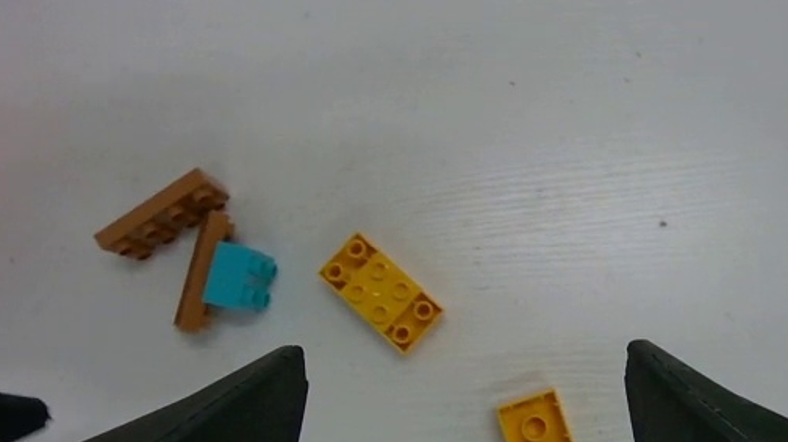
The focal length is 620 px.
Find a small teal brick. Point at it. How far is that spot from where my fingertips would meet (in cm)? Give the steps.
Where the fingertips would meet: pixel (464, 356), depth ~ 14.9 cm
Small teal brick: pixel (241, 272), depth ~ 31.0 cm
Forward = object depth - fingertip depth = 31.0 - 14.9 = 16.1 cm
Right of the fingertips ~ -11.8 cm
Down from the fingertips ~ -2.1 cm
Distance = sqrt(forward**2 + right**2 + down**2) = sqrt(16.1**2 + (-11.8)**2 + (-2.1)**2) = 20.1 cm
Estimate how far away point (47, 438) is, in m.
0.33
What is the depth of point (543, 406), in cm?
30.9
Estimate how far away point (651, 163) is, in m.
0.34
